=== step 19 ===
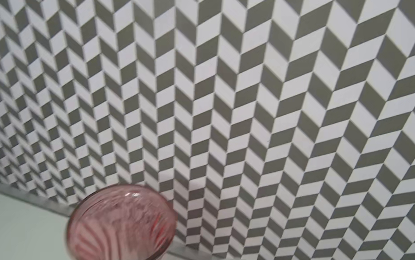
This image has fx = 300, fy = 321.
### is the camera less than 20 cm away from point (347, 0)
no

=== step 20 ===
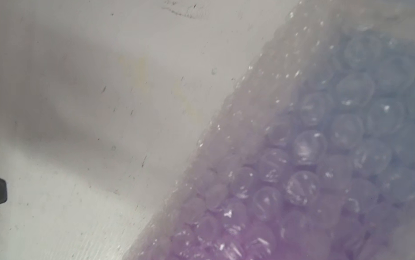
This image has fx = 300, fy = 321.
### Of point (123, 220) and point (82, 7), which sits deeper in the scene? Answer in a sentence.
It would be point (82, 7).

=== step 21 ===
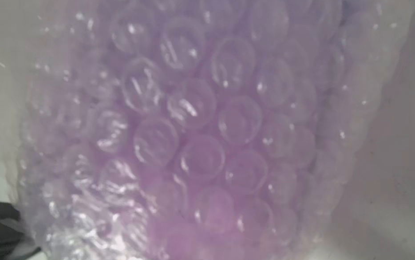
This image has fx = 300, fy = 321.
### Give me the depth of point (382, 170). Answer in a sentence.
Point (382, 170) sits about 12.9 cm away.

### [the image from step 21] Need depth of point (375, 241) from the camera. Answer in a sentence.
I'd estimate 12.8 cm.

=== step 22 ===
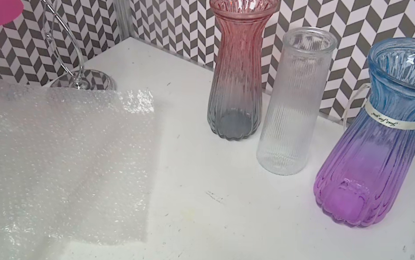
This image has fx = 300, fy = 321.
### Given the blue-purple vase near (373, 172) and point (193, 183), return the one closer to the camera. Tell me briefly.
the blue-purple vase near (373, 172)

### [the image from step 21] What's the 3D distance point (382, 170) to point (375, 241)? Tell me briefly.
Close to 2.7 cm.

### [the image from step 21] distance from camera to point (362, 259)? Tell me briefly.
Approximately 12.9 cm.

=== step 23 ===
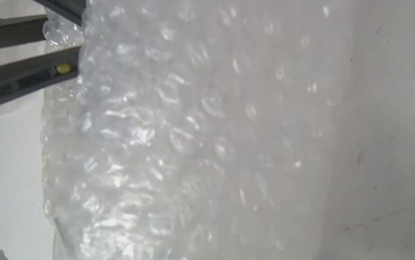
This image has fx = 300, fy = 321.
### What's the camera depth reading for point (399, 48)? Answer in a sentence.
The depth is 12.3 cm.

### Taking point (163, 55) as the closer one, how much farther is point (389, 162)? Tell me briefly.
Something like 5.5 cm.

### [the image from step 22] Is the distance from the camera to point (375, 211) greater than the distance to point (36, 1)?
no

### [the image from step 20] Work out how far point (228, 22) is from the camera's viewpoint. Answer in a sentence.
Point (228, 22) sits about 22.1 cm away.

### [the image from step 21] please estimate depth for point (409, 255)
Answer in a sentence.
It's roughly 12.2 cm from the lens.

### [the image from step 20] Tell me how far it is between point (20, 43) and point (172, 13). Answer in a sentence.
That's roughly 15.0 cm.

